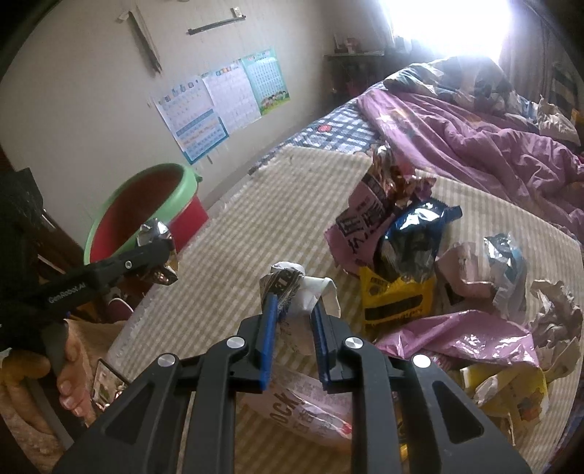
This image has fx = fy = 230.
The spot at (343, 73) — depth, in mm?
2103

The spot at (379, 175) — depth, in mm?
171

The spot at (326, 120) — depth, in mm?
1130

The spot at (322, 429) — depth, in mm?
103

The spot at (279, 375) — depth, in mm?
147

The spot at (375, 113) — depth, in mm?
1020

